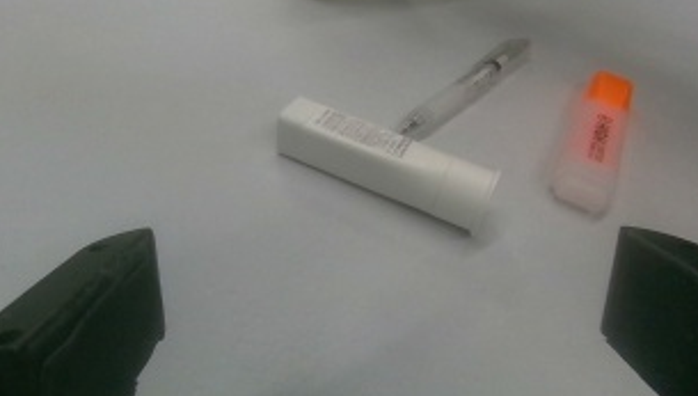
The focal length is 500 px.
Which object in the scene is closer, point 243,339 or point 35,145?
point 243,339

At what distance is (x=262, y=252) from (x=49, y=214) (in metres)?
0.075

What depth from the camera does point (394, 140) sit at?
196mm

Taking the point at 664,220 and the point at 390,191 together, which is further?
the point at 664,220

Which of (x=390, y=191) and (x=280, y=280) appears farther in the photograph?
(x=390, y=191)

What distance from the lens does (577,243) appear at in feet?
0.669

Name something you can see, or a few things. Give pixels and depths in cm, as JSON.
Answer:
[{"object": "pale cap", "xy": [591, 143], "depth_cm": 23.2}]

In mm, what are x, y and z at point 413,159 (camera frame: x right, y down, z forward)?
(24, -15, 189)

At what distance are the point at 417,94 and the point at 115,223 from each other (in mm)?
163

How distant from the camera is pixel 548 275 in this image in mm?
188

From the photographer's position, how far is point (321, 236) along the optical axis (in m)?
0.183

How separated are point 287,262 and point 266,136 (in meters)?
0.070

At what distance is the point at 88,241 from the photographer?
0.537ft

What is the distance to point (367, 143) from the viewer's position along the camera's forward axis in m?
0.193

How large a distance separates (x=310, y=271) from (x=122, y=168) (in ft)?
0.280

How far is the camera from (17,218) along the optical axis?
0.165m

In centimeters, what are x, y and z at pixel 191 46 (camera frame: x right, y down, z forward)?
(-8.3, -7.9, 26.2)

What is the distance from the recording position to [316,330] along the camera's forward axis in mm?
155
